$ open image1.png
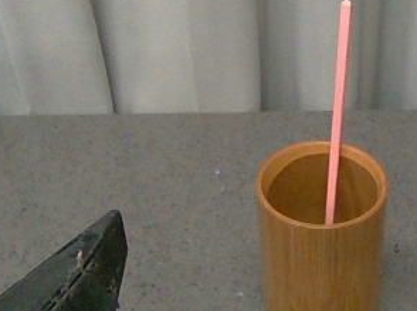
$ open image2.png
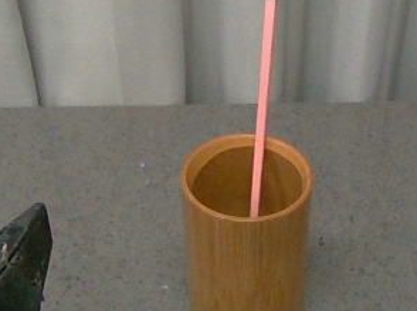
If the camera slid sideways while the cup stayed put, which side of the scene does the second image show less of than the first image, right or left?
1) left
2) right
1
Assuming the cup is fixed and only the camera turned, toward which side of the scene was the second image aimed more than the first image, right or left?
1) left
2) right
2
